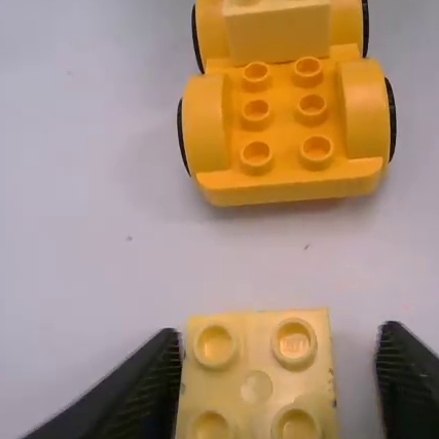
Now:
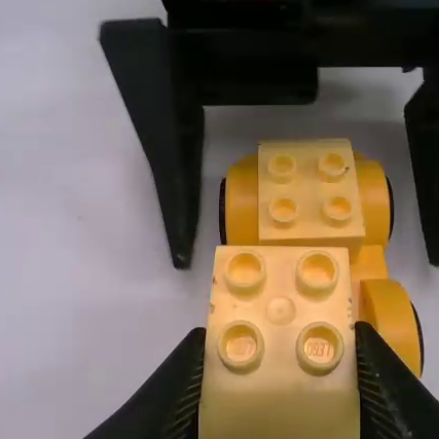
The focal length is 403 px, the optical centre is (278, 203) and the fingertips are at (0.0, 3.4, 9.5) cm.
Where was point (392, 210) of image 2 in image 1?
[365, 16]
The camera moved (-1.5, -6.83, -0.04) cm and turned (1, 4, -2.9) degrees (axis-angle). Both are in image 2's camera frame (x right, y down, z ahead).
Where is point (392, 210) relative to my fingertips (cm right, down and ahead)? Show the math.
Match in image 1: (365, 16)
Lens distortion: small
Without the rotation = (365, 16) rotated by (-1, -4, 2.9) degrees = (344, 31)
Parallax in y = 31 - 210 = -179 px
Pixels from centre = 31 - 203 = -172 px
Depth = (focal length * move down - pixels from centre * move ahead) / parallax = (403 * (-6.83) - (-172) * (-0.04)) / (-179) = (-2752.49 - 6.88) / (-179) = -2759.37 / (-179) = 15.4 cm
Right of the camera = (x - centre x) * depth / focal length = (392 - 278) * 15.4 / 403 = 4.4 cm
Down from the camera = (y - centre y) * depth / focal length = (210 - 203) * 15.4 / 403 = 0.3 cm
From the fingertips = (right, down, depth) - fingertips = (4.4, 0.3, 15.4) - (0.0, 3.4, 9.5) = (4.4, -3.1, 5.9) cm
Is that point where the fingertips would close? no
